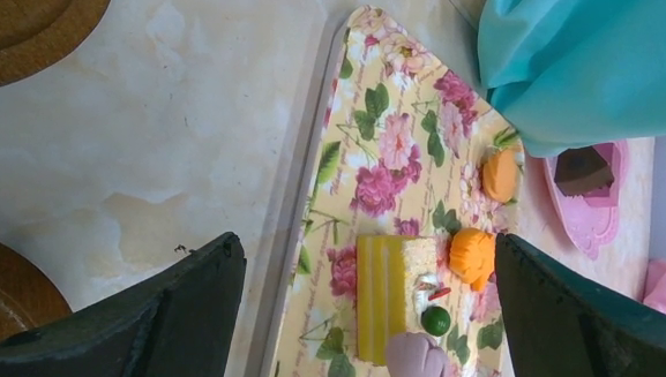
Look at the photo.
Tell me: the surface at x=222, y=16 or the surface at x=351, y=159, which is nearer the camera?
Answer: surface at x=222, y=16
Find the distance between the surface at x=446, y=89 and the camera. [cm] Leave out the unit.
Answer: 32.3
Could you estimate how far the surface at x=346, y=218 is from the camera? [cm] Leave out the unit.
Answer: 26.1
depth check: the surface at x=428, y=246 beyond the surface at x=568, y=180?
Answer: no
